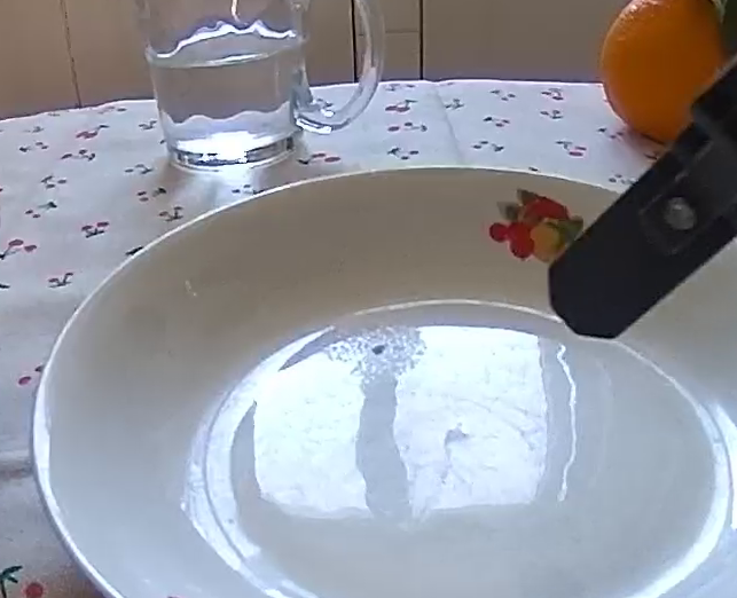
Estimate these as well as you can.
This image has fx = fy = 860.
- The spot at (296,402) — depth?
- Roughly 20.2 cm from the viewpoint.
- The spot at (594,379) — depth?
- Roughly 20.8 cm from the viewpoint.
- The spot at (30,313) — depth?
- Roughly 26.5 cm from the viewpoint.
